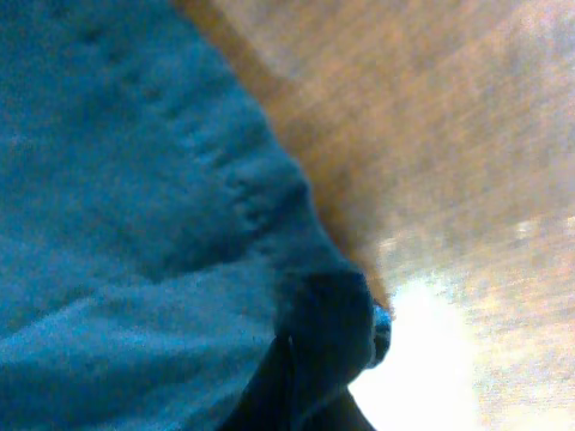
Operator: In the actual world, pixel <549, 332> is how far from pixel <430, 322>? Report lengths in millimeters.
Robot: approx 21 mm
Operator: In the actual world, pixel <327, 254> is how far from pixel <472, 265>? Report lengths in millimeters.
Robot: approx 25 mm
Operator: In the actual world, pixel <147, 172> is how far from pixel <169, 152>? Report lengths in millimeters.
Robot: approx 6 mm
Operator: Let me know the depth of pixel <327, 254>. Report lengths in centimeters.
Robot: It's about 7.2 cm away.
